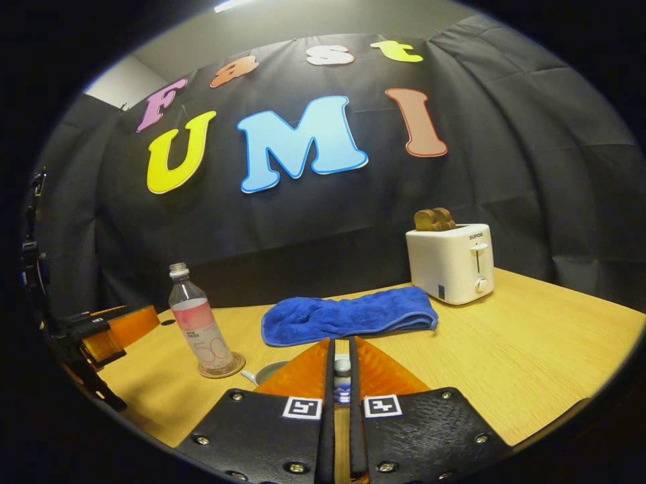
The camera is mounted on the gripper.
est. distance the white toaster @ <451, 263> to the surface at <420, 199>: 0.29 m
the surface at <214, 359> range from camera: 0.22 m
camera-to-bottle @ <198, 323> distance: 0.22 m
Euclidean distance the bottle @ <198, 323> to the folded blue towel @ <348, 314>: 0.25 m
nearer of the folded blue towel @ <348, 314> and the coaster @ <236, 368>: the coaster
